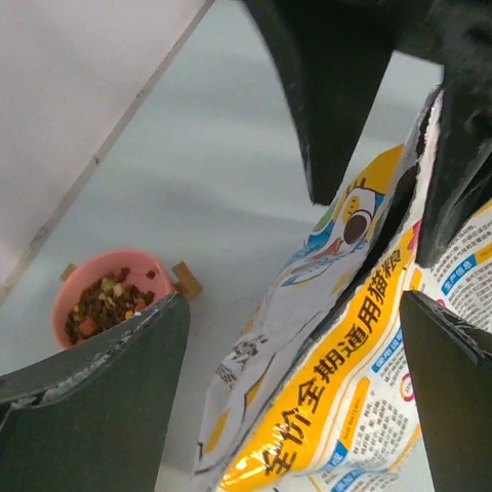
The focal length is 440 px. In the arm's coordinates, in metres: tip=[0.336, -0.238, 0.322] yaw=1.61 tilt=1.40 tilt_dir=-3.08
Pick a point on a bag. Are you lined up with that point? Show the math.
Bag: pixel (311, 427)
Where the gripper would land, going straight down: (308, 343)
Error right in the picture: about -0.006 m
Error up in the picture: about -0.026 m
Picture right, in the arm's axes = (cos(yaw), sin(yaw)) = (cos(1.61), sin(1.61)) = (-0.039, 0.999)
Picture up, in the arm's axes = (-sin(yaw), cos(yaw)) = (-0.999, -0.039)
Move = error right * picture right + error up * picture up = -0.006 * (-0.039, 0.999) + (-0.026) * (-0.999, -0.039) = (0.026, -0.005) m
New position = tip + move = (0.336, -0.238) + (0.026, -0.005) = (0.362, -0.243) m
Distance to move = sqrt(0.026^2 + (-0.005)^2) = 0.026 m
Lined up (within 0.02 m)? 0.026 >= 0.02, so no
